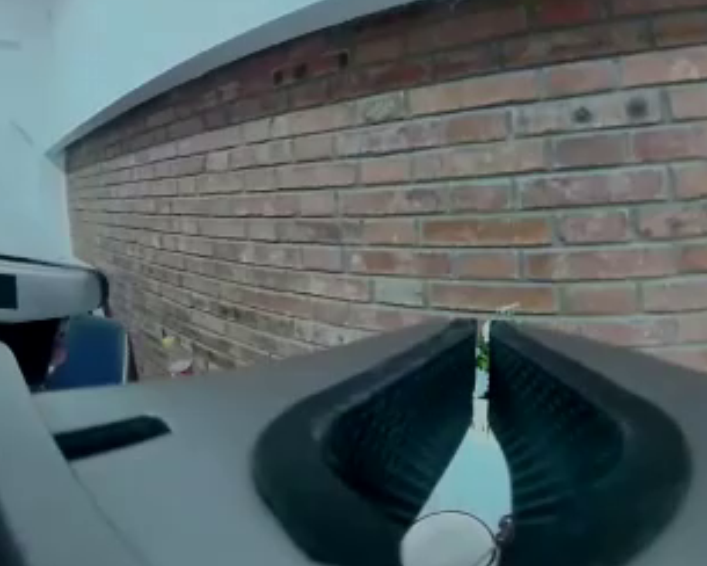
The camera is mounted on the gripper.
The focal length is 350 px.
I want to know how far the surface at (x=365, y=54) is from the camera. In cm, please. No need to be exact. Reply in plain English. Approximately 57cm.
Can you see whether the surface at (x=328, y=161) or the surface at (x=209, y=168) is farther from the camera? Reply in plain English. The more distant is the surface at (x=209, y=168).
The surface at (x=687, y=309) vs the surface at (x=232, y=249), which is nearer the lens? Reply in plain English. It's the surface at (x=687, y=309).
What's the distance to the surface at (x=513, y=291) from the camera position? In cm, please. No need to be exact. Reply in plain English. Close to 54cm.
